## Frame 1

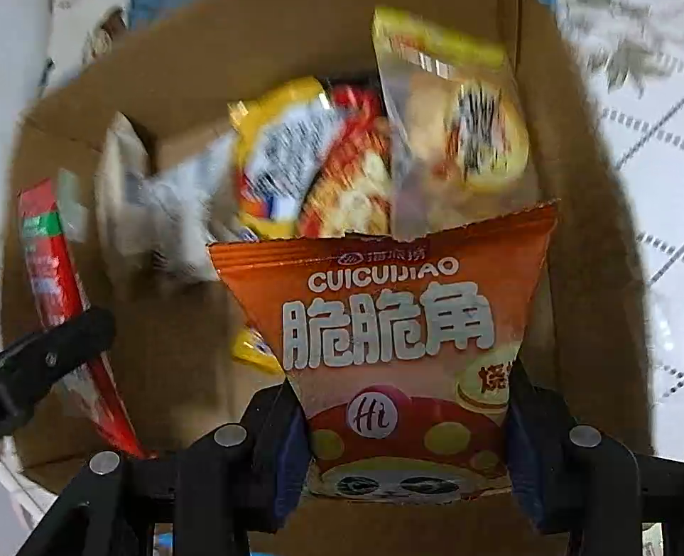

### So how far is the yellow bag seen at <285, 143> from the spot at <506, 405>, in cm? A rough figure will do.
20

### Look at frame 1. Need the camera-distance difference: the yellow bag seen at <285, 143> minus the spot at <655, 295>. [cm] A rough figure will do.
6

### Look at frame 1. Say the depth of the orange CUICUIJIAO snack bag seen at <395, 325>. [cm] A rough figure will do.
9

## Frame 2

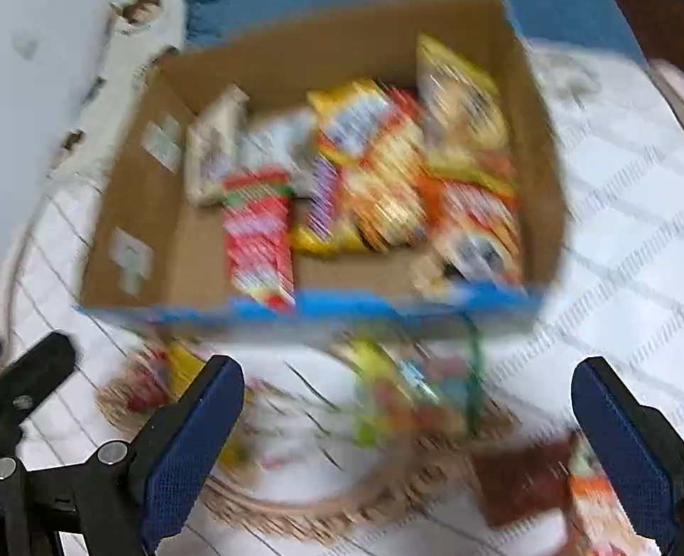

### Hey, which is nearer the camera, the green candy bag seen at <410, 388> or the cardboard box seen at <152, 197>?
green candy bag

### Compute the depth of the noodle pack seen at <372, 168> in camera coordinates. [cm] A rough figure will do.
34

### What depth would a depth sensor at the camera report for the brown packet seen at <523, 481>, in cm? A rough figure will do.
28

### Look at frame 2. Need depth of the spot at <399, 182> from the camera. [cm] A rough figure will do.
33

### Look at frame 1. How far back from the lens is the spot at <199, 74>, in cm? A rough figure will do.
24

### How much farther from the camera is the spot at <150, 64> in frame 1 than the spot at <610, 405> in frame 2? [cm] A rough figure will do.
14

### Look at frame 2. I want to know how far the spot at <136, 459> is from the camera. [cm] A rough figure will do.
8

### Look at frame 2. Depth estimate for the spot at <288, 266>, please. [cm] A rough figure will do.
35

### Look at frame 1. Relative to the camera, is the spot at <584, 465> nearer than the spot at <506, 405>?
yes

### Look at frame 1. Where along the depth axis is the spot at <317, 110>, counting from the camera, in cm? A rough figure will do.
24

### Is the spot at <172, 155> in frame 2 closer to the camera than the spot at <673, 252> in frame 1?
no

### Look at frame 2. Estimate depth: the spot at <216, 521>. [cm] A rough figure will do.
38

